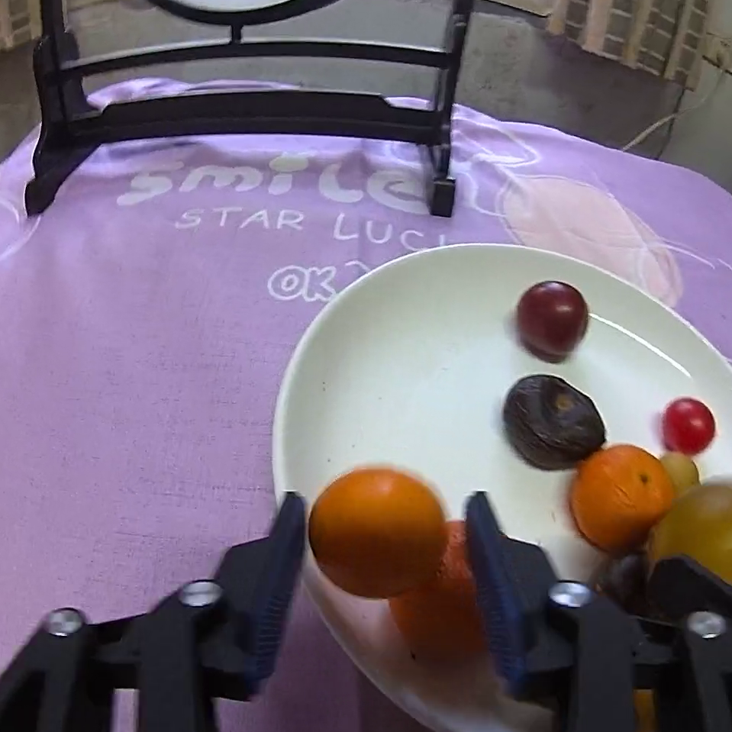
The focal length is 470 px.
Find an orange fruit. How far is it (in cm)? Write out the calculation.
Location: (375, 530)
Endpoints: (315, 556), (441, 506)
Span in the image = √((441 - 315)² + (556 - 506)²) = 136 px
Actual span ≈ 3.3 cm
Distance = focal length · actual span / span in the image = 470 · 3.3 / 136 = 11.4 cm
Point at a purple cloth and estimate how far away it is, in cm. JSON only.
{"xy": [40, 427], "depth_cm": 17.9}
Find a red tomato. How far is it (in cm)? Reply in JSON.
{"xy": [689, 430], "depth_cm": 19.7}
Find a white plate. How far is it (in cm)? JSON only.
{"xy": [401, 375], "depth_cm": 21.6}
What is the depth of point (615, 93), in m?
0.798
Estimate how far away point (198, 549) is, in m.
0.162
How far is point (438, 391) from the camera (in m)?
0.216
